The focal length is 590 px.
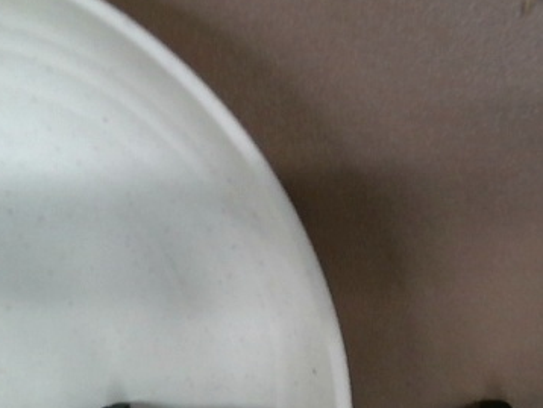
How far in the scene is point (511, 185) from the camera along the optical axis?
0.127 metres

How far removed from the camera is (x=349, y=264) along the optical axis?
138 mm

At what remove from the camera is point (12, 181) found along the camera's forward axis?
147 millimetres

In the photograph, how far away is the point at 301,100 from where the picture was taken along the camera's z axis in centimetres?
13.4

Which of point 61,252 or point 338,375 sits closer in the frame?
point 338,375

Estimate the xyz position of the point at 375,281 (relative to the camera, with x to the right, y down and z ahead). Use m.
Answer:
(0.025, 0.018, 0.137)

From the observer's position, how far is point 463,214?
0.428ft

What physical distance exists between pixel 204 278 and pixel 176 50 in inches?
2.09

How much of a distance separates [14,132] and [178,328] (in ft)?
0.196

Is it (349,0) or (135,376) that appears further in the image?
(135,376)

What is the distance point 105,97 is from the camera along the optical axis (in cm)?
13.7

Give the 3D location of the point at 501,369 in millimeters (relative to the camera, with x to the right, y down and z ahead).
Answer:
(55, 40, 134)

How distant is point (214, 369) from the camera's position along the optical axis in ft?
0.474

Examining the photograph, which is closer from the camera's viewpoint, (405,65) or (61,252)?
(405,65)

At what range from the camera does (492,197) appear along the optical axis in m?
0.129

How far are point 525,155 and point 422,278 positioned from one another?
0.037m

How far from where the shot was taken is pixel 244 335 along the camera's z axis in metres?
0.141

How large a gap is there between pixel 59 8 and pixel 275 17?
4.5 centimetres

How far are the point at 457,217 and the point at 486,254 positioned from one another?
1.1 cm

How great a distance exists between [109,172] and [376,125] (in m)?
0.063

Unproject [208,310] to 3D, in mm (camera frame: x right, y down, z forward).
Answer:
(-15, 25, 142)
